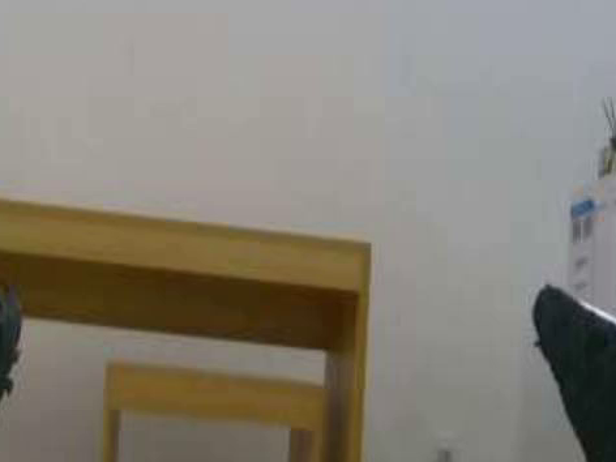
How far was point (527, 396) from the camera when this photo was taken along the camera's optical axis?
93.28 inches

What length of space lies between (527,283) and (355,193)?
2.238ft

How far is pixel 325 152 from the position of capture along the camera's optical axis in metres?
2.311

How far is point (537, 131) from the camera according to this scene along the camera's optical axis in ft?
8.175

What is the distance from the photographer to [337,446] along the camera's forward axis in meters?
1.687

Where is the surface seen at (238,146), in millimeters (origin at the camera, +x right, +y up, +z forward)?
(-251, 219, 2244)

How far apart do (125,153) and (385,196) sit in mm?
924

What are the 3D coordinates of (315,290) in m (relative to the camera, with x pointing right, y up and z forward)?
(0.015, -0.124, 1.755)

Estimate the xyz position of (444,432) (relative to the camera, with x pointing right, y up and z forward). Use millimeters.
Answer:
(479, -541, 2291)

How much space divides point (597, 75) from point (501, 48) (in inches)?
14.90

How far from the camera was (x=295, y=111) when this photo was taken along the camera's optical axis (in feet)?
7.551

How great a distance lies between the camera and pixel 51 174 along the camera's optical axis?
2.097 metres

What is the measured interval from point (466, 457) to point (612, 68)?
1231 mm

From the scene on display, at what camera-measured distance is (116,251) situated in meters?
1.543

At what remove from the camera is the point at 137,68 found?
2.193m

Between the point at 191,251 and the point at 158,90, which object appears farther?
the point at 158,90

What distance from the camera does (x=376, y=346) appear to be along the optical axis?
2278mm

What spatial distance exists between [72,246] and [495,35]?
168.4cm

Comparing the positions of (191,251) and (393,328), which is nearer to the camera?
(191,251)

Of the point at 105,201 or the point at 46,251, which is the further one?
the point at 105,201

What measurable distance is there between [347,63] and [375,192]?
0.361m
